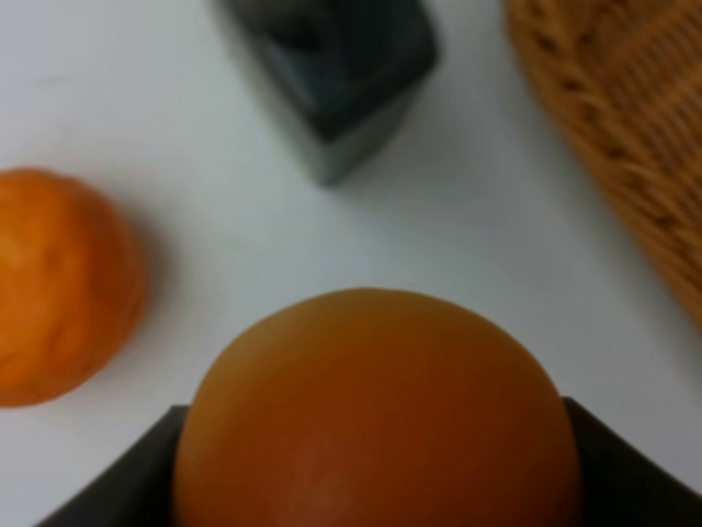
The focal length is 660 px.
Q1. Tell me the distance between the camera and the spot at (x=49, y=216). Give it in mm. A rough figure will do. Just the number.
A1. 184

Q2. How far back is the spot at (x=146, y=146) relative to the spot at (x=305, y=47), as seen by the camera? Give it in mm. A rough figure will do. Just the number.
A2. 96

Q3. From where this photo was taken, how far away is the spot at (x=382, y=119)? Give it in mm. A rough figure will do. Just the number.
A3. 167

